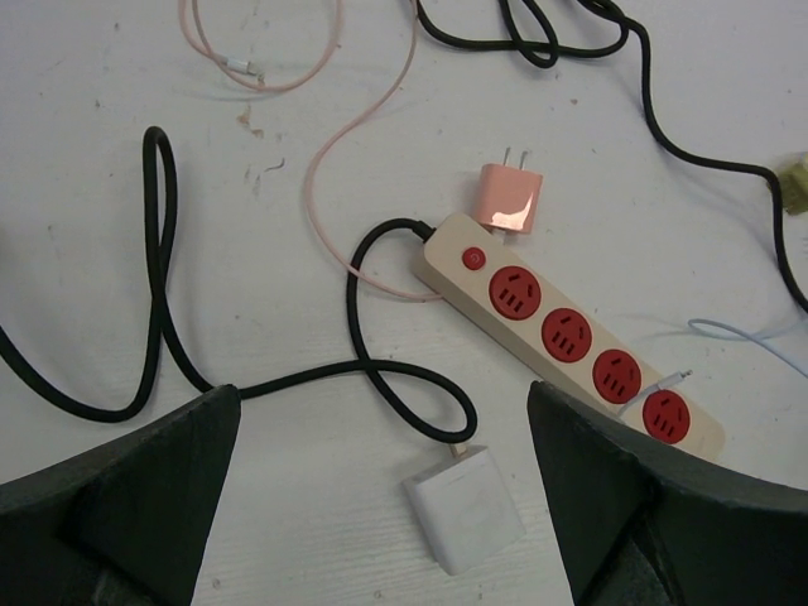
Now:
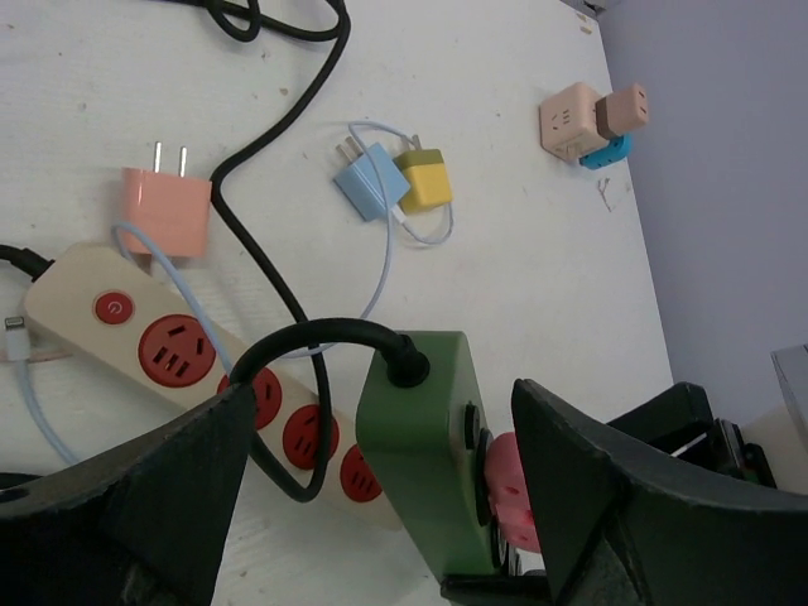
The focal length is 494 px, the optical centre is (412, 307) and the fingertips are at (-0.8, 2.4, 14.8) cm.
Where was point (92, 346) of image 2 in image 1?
[461, 284]
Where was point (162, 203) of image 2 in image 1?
[508, 190]
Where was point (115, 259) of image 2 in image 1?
[475, 226]
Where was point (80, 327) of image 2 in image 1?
[453, 270]
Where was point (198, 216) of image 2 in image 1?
[531, 200]
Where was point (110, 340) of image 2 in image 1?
[471, 280]
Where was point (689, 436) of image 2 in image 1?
out of view
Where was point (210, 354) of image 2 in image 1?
[537, 298]
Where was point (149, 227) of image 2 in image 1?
[497, 207]
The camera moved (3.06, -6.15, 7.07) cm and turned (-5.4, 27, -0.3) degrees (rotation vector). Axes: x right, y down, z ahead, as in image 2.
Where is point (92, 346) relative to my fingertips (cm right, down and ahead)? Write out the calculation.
Same point in image 1: (461, 284)
Lens distortion: small
Without the rotation = (461, 284) rotated by (5.4, -27, 0.3) degrees = (218, 232)
Shift in x = 218 - 92 = 126 px
Pixels from centre = 218 - 412 = -194 px
Depth = (focal length * move right - pixels from centre * move ahead) / shift = (494 * 3.06 - (-194) * 7.07) / 126 = (1511.64 - (-1371.58)) / 126 = 2883.22 / 126 = 22.9 cm
Right of the camera ~ -15.0 cm
Down from the camera ~ 1.9 cm
Offset = (right, down, depth) - fingertips = (-15.0, 1.9, 22.9) - (-0.8, 2.4, 14.8) = (-14.2, -0.5, 8.1) cm
Is that point where the fingertips would close? no
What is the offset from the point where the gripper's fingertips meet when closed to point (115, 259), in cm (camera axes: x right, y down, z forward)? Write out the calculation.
Same point in image 1: (475, 226)
Lens distortion: small
Without the rotation = (475, 226) rotated by (5.4, -27, 0.3) degrees = (234, 170)
Shift in x = 234 - 115 = 119 px
Pixels from centre = 234 - 412 = -178 px
Depth = (focal length * move right - pixels from centre * move ahead) / shift = (494 * 3.06 - (-178) * 7.07) / 119 = (1511.64 - (-1258.46)) / 119 = 2770.1 / 119 = 23.3 cm
Right of the camera ~ -14.2 cm
Down from the camera ~ -2.3 cm
Offset = (right, down, depth) - fingertips = (-14.2, -2.3, 23.3) - (-0.8, 2.4, 14.8) = (-13.4, -4.7, 8.5) cm
Is that point where the fingertips would close? no
